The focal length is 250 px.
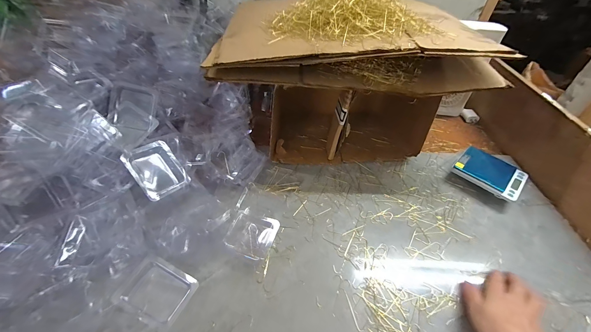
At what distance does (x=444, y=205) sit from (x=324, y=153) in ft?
0.938

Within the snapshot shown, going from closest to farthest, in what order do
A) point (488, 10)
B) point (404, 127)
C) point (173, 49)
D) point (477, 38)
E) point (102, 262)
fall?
1. point (102, 262)
2. point (477, 38)
3. point (173, 49)
4. point (404, 127)
5. point (488, 10)

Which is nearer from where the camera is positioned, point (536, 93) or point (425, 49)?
point (425, 49)

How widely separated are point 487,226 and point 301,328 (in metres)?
0.415

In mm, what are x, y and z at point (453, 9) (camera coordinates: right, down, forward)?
(493, -488, 780)

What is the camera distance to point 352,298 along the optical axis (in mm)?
390

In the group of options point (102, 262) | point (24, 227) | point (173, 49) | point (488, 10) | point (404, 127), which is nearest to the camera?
point (24, 227)

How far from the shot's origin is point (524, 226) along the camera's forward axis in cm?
49.5

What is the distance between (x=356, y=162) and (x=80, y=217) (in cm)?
53.5

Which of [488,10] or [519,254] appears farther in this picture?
[488,10]

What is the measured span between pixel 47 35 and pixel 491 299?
82.4cm

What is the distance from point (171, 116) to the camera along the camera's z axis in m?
0.564

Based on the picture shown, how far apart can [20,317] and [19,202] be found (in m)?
0.164

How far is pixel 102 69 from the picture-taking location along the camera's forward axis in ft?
1.528

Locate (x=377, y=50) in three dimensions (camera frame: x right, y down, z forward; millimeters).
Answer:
(134, -190, 411)

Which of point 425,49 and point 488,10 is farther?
point 488,10

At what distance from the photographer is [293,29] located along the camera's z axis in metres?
0.469

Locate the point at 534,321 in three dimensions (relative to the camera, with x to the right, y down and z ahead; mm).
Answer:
(321, 208, 334)

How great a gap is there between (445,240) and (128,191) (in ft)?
1.897

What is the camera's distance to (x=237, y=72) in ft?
1.406

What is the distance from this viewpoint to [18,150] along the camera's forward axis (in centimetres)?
35.7

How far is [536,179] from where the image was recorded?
60.4 cm

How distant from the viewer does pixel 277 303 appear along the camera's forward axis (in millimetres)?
382
